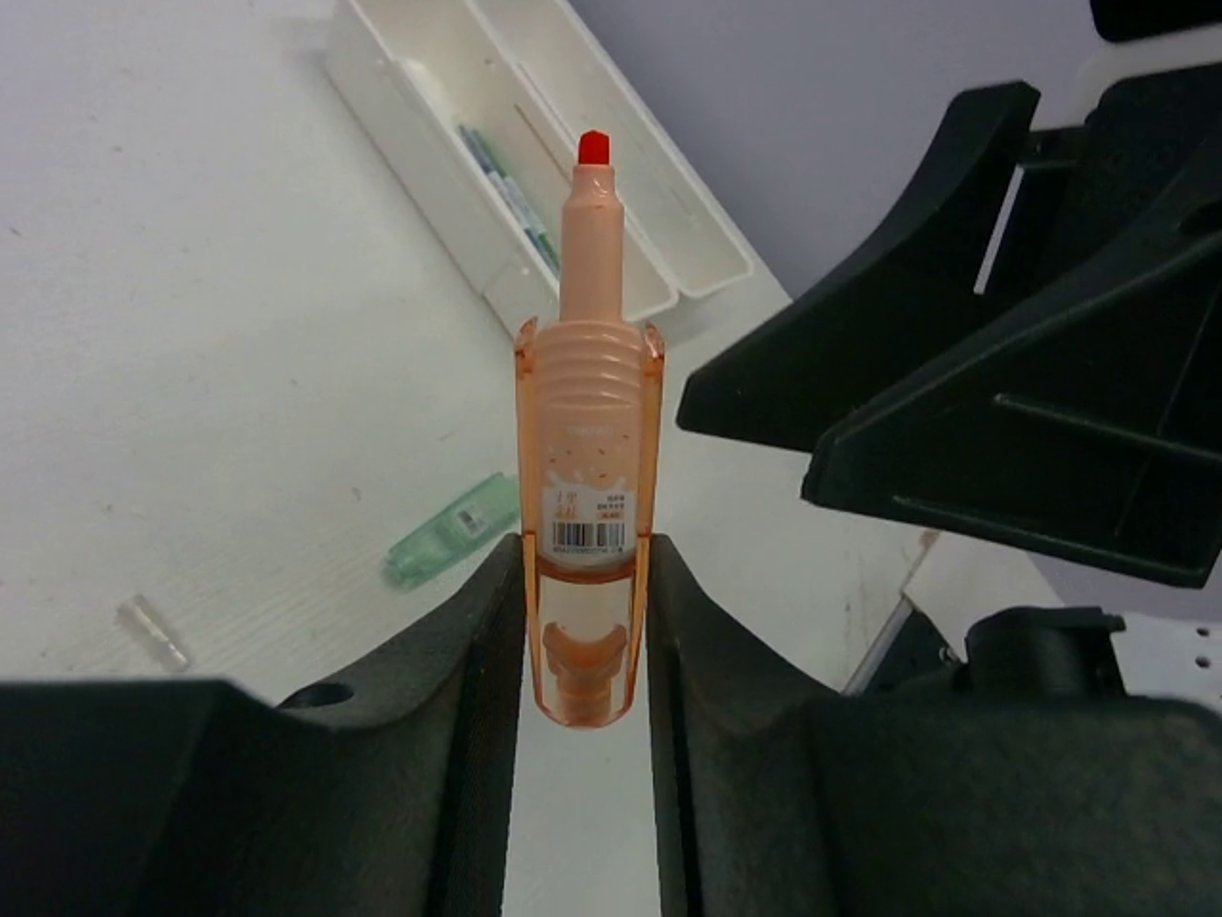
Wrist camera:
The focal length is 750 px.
<question>How much jaw opening does the marker require? Use inches.</question>
<answer>1.0 inches</answer>
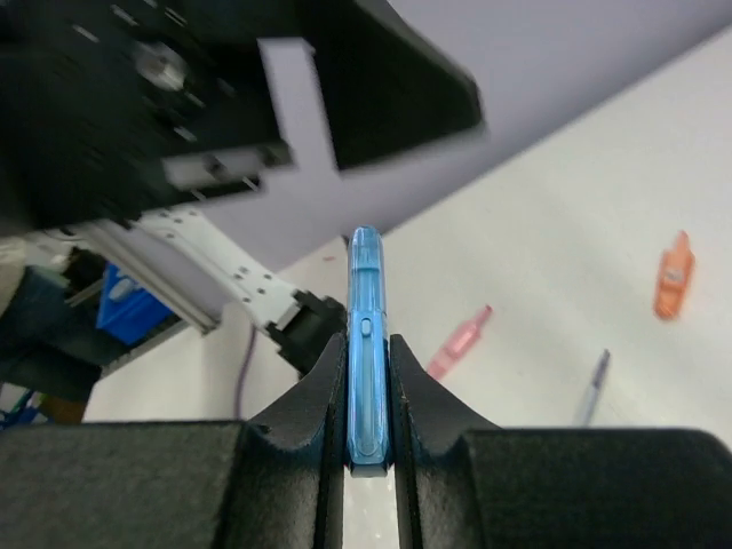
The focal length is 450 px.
<question>How much jaw opening does the blue pen require? Use inches.</question>
<answer>0.4 inches</answer>
